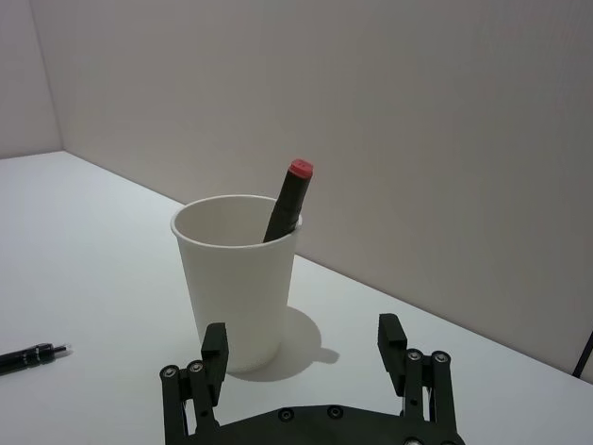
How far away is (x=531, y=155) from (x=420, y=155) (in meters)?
0.076

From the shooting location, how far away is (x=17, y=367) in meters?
0.265

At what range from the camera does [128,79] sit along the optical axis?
1.820 ft

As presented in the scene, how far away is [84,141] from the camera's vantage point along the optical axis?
73.4cm

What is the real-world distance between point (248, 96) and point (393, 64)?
177 millimetres

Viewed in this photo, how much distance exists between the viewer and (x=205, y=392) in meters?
0.133

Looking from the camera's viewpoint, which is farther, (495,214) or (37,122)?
(37,122)

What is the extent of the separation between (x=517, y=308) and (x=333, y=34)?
10.36 inches

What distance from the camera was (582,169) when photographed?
224 millimetres

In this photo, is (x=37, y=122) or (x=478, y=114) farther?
(x=37, y=122)

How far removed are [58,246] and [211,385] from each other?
0.384 m

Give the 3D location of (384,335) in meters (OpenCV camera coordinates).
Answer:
(0.037, 0.047, 0.156)

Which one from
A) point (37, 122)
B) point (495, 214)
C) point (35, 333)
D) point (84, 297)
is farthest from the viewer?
point (37, 122)

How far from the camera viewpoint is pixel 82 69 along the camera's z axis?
64.0 cm

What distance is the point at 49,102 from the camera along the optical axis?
76.6 centimetres

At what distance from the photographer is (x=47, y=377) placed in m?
0.261

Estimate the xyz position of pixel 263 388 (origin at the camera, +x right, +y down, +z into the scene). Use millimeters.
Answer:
(-23, 115, 255)

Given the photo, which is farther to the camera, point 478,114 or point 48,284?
point 48,284

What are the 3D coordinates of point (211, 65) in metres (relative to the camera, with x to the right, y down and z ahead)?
(-0.099, -0.183, 0.430)

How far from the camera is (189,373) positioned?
14.1 centimetres

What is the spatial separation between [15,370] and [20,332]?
0.048 m

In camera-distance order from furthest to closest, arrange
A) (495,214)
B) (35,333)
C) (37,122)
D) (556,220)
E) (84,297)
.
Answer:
1. (37,122)
2. (84,297)
3. (35,333)
4. (495,214)
5. (556,220)

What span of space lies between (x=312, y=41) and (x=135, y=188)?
16.31 inches
